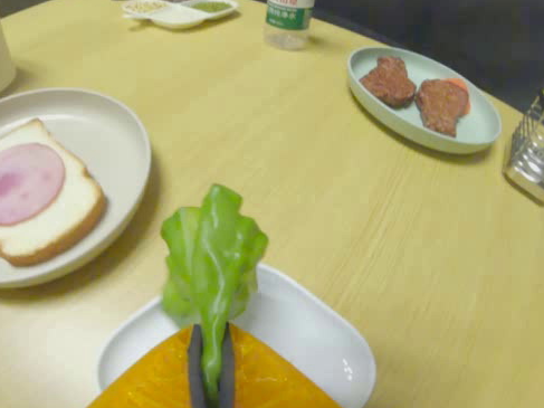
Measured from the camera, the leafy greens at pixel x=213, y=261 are 14.2 centimeters away.
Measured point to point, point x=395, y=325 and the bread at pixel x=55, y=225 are 24.6 centimeters apart.
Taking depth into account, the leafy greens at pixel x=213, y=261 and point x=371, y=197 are 20.2 centimeters apart.
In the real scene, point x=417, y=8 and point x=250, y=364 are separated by 67.4 centimeters, point to point.
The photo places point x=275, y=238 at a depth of 26.8 centimeters.
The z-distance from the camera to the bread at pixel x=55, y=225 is 20.9 centimeters.
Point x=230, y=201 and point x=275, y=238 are 11.4 centimeters apart.
